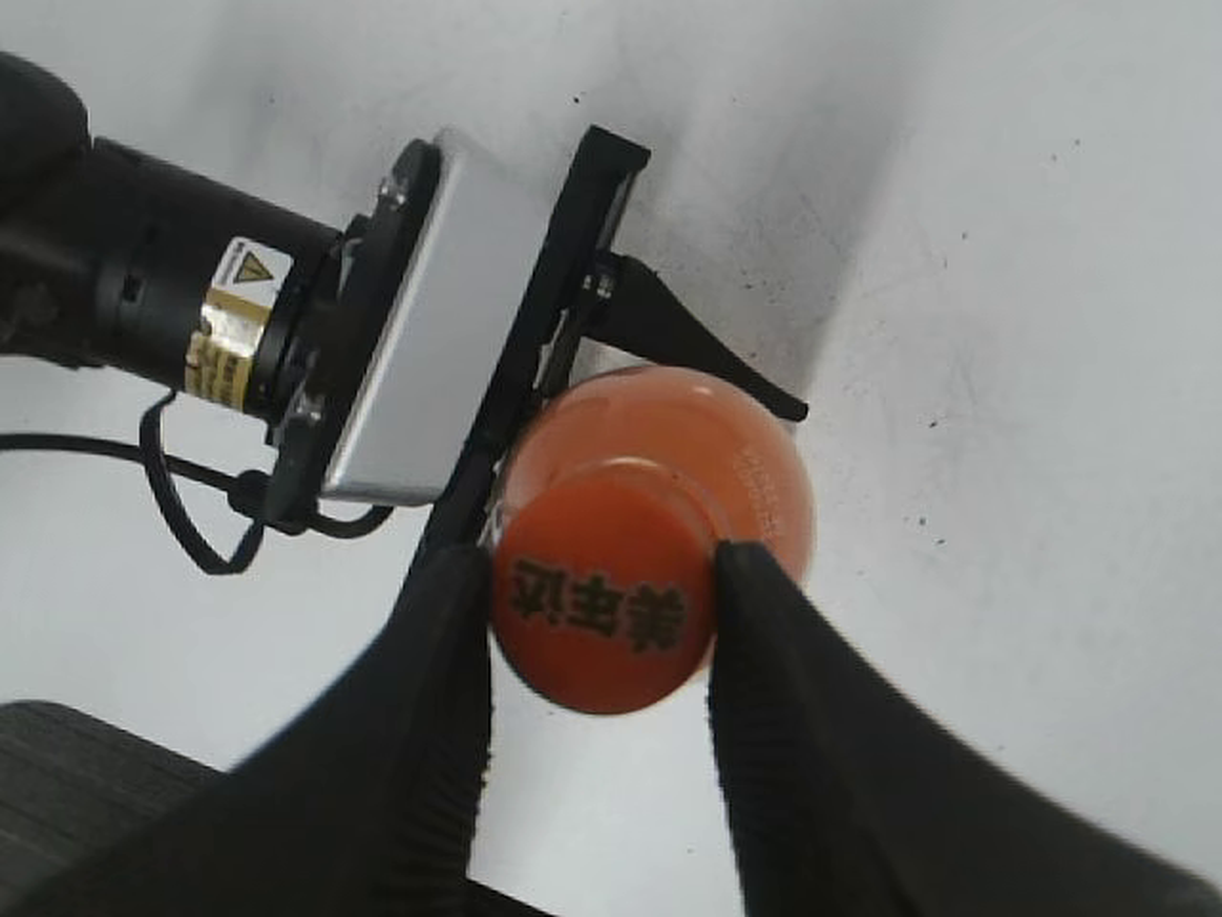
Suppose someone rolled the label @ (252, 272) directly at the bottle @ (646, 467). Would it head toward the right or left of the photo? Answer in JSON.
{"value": "right"}
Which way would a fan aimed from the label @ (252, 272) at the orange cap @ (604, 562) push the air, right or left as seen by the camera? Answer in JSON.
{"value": "right"}
